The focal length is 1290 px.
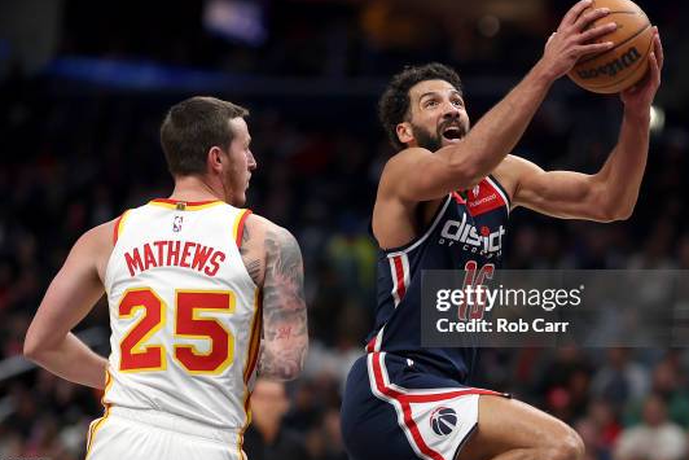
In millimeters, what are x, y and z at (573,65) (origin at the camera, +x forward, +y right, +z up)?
(4723, 839, 604)

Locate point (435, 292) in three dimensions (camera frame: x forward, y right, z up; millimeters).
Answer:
(5024, 356, -242)

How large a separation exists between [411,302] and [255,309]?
0.82 metres

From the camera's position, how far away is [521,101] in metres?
4.64

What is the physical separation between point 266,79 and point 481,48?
11.6ft

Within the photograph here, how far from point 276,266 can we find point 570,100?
1344 cm

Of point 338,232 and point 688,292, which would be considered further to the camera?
point 338,232

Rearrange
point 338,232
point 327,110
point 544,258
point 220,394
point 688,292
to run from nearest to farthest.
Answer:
point 220,394 < point 688,292 < point 544,258 < point 338,232 < point 327,110

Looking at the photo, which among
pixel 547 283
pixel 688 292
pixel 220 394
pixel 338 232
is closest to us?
pixel 220 394

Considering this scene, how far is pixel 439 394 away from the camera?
190 inches

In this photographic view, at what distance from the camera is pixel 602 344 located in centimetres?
1194

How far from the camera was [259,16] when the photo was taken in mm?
25991

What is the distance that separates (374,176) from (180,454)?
42.1ft

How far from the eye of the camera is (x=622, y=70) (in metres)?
4.89

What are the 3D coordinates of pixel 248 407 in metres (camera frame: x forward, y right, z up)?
(4.44, -0.33, -0.61)

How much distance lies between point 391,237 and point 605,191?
3.28 ft

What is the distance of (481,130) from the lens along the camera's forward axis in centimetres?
469

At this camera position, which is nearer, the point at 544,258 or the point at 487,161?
the point at 487,161

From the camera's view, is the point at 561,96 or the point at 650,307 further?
the point at 561,96

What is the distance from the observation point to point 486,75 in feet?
60.9

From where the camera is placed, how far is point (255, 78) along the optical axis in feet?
67.2

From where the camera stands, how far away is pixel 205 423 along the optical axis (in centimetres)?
426

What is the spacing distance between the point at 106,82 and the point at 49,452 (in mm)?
11600
